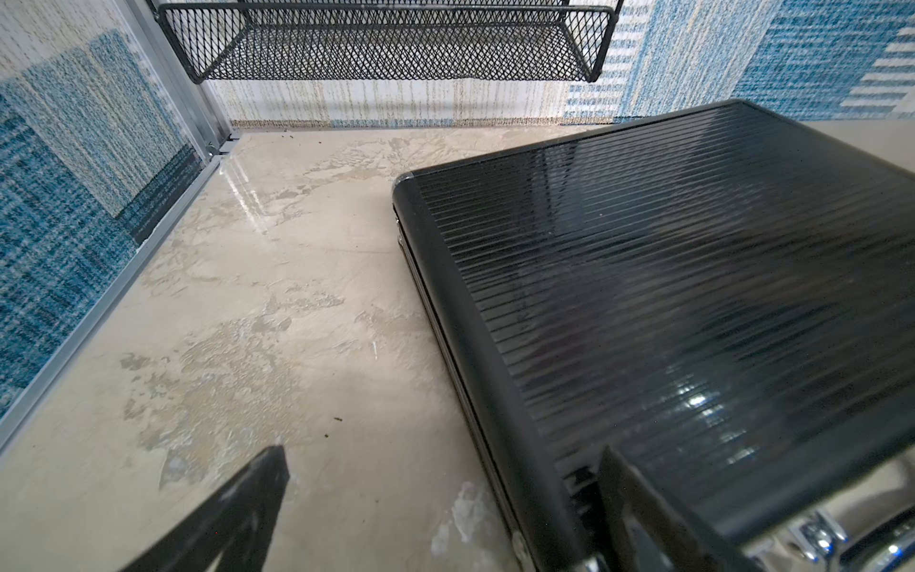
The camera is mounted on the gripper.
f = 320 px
I need to know whether the slim black ribbed case seen at (692, 296) is less than 5 centimeters from the hand's fingertips.
No.
